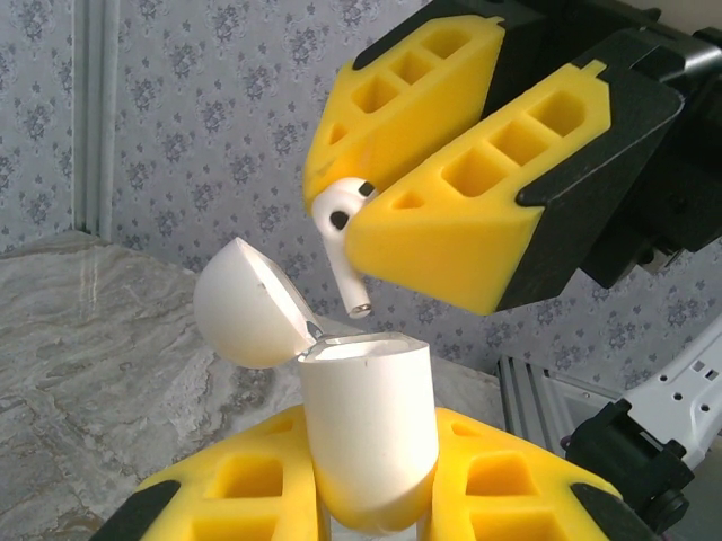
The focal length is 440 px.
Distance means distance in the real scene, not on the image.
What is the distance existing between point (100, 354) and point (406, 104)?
0.489m

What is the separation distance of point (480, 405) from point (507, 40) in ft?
1.770

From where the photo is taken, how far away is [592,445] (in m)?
0.355

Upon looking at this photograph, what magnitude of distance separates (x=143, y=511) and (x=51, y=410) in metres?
0.432

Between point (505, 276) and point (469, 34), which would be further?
point (469, 34)

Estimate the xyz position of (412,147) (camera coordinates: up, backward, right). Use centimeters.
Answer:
(2.9, -10.5, 1.3)

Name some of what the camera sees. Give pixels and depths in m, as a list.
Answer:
- white charging case (372, 417): 0.063 m

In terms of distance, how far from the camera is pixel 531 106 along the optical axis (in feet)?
0.282

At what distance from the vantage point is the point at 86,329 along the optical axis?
19.73 inches

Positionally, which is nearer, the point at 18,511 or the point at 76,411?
the point at 18,511

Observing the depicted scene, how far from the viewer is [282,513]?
5.6 cm

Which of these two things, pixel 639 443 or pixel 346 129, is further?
pixel 639 443

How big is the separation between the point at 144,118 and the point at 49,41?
14.5 centimetres

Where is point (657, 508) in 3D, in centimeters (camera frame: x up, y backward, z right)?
(-17.6, -32.3, 22.0)

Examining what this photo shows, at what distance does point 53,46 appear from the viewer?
0.594m

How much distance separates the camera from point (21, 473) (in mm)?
340

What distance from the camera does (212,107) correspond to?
2.152 feet

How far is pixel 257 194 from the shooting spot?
69.2 centimetres
